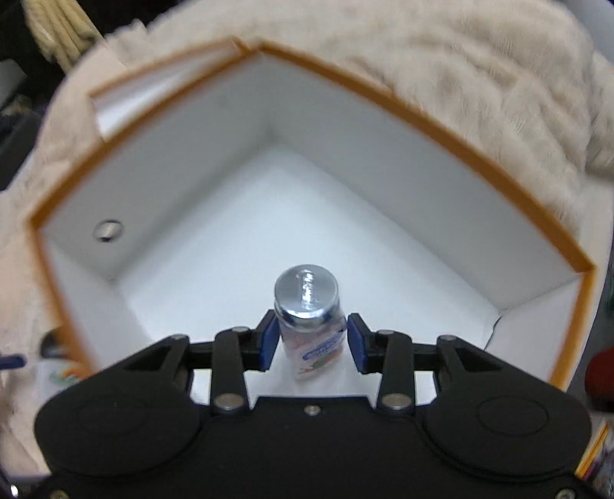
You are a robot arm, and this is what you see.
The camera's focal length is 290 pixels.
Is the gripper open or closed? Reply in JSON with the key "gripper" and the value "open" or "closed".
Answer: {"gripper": "open"}
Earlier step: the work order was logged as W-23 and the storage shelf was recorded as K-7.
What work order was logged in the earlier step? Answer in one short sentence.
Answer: The work order was W-23.
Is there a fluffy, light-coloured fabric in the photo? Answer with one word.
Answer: Yes
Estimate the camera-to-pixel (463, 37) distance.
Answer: about 0.316 meters
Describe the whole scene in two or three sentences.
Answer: A black gripper with blue fingertips is positioned at a small clear container with a silver cap, which is in a white box with orange-brown edges. The box rests near a fluffy cream-coloured blanket or fabric. A few other blurry items are partly visible around the edges of the view.
